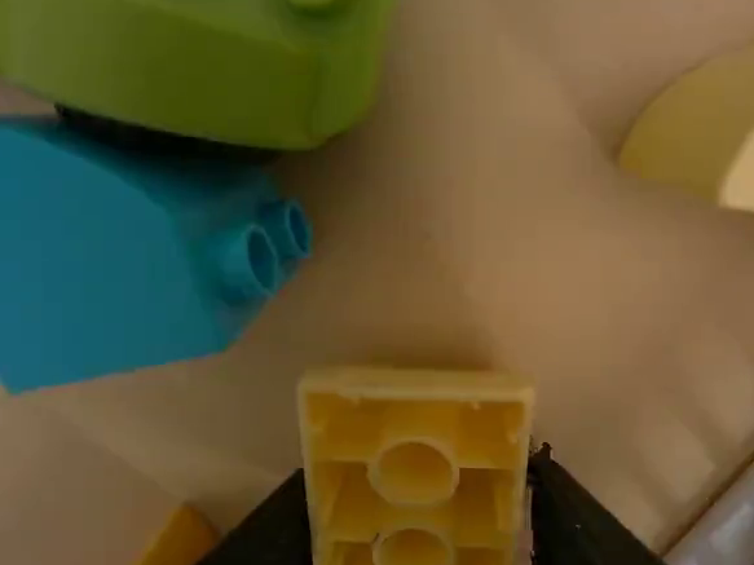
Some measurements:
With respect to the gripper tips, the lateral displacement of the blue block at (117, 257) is three centimetres left.
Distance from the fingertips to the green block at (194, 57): eight centimetres.
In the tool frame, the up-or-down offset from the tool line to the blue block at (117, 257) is five centimetres up.
